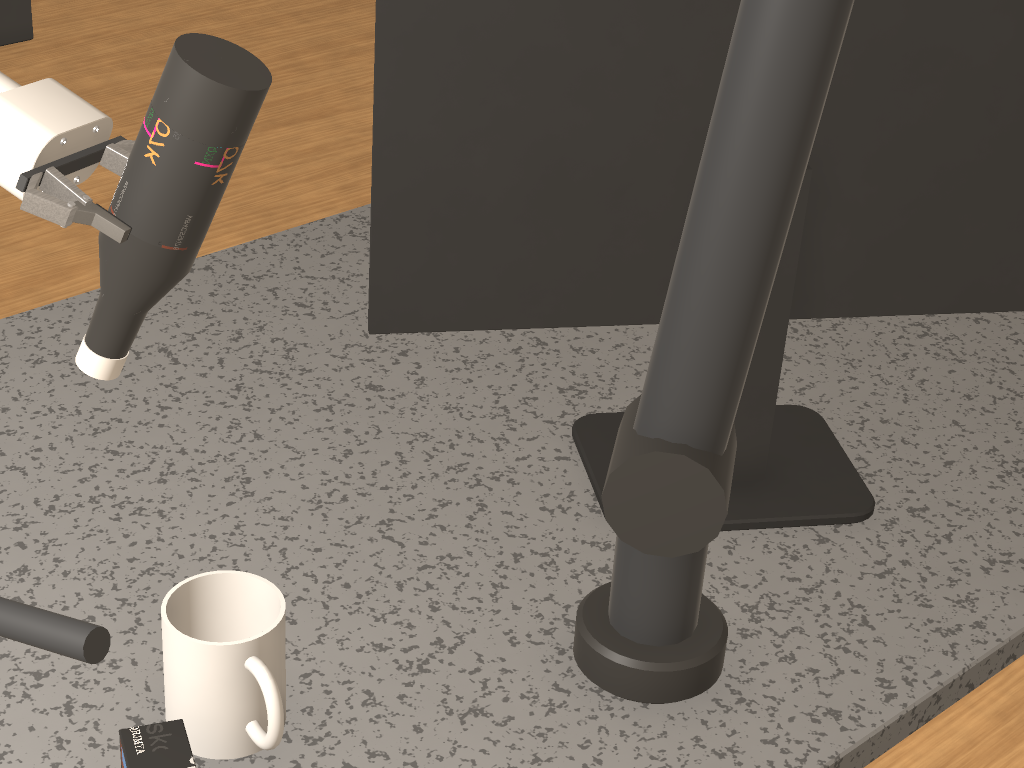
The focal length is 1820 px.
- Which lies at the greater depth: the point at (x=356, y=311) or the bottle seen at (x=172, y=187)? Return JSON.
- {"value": "point at (x=356, y=311)"}
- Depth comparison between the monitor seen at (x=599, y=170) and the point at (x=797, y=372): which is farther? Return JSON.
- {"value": "point at (x=797, y=372)"}
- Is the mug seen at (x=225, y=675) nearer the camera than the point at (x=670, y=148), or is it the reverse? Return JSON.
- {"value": "mug seen at (x=225, y=675)"}
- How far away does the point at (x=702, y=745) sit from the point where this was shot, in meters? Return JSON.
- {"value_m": 1.20}
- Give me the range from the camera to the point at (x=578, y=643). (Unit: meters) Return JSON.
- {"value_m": 1.25}
